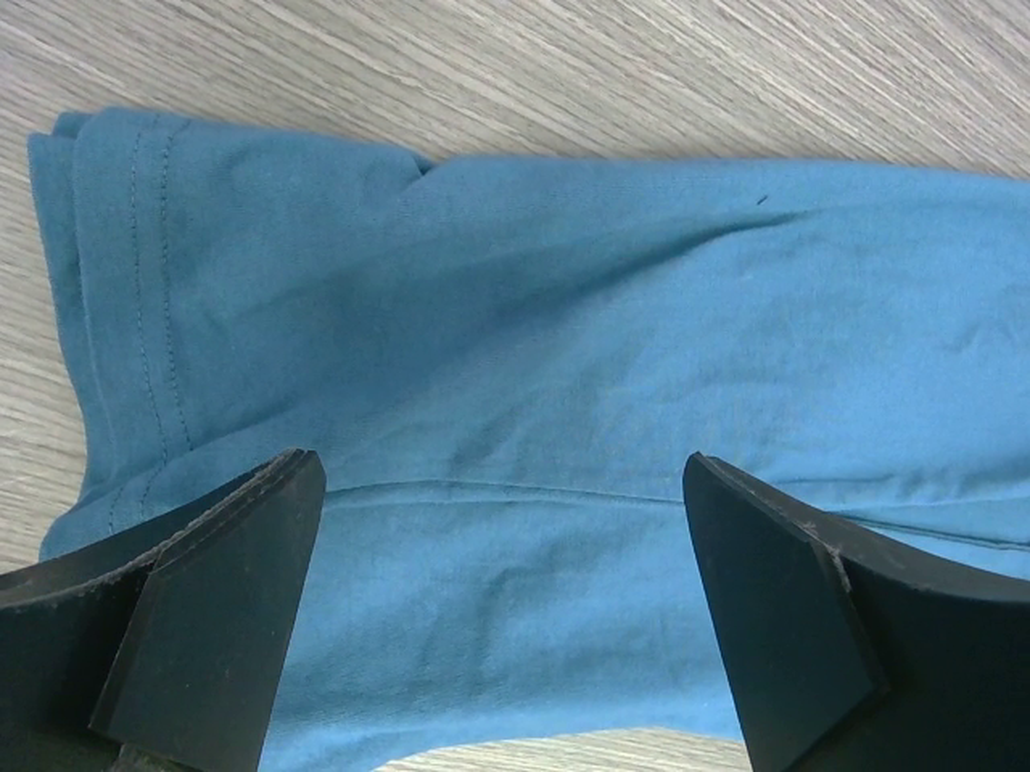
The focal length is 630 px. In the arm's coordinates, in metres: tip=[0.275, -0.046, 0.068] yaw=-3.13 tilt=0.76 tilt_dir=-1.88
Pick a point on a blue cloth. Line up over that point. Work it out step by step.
Blue cloth: pixel (502, 341)
Where the gripper would land: (460, 424)
Offset right in the picture ≈ 0.013 m
Offset up in the picture ≈ 0.025 m
Picture right, in the arm's axes = (cos(yaw), sin(yaw)) = (cos(-3.13), sin(-3.13)) = (-1.000, -0.012)
Picture up, in the arm's axes = (-sin(yaw), cos(yaw)) = (0.012, -1.000)
Move = offset right × picture right + offset up × picture up = 0.013 × (-1.000, -0.012) + 0.025 × (0.012, -1.000) = (-0.013, -0.025) m
Target = tip + move = (0.275, -0.046) + (-0.013, -0.025) = (0.262, -0.071) m
Length of the move = √((-0.013)² + (-0.025)²) = 0.028 m
Already lined up (within 0.02 m)? 0.028 ≥ 0.02, so no
